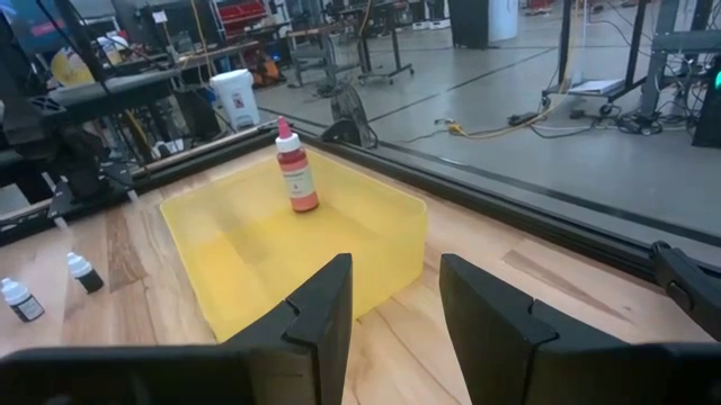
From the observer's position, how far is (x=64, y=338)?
1.119ft

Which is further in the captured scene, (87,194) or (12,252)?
(87,194)

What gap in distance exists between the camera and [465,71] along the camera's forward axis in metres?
3.624

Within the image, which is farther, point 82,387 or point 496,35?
point 496,35

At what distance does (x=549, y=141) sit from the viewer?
244.1 cm

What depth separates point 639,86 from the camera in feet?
8.170

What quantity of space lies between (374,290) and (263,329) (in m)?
0.235

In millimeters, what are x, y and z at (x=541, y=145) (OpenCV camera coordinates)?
(1192, -390, 2419)

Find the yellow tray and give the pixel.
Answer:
[372,241]

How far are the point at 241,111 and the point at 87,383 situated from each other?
316.5 centimetres

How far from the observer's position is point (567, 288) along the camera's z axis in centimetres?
28.2

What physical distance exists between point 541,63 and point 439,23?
1.405 m

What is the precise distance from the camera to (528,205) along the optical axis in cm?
36.6

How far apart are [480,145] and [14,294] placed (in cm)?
259.3

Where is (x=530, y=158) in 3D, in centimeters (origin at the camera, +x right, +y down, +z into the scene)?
(106.5, -29.3, 231.0)

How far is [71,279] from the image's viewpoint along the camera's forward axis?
0.433m

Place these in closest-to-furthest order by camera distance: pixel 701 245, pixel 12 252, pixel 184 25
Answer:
pixel 12 252 → pixel 701 245 → pixel 184 25

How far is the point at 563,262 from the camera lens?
30.7 centimetres
